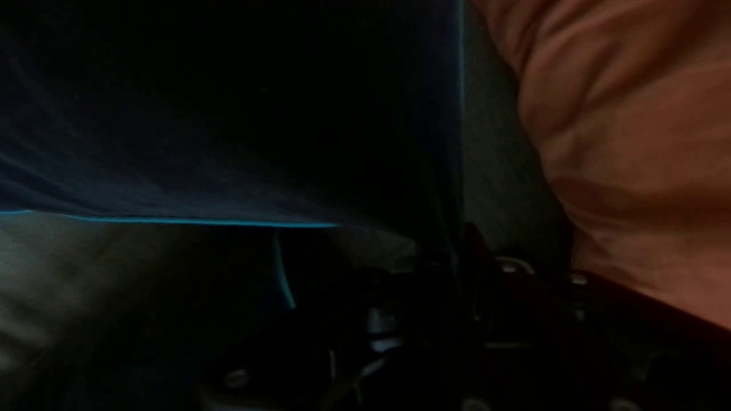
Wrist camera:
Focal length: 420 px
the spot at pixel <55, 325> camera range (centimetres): 42.8
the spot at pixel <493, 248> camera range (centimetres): 41.4
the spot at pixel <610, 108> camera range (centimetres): 24.7
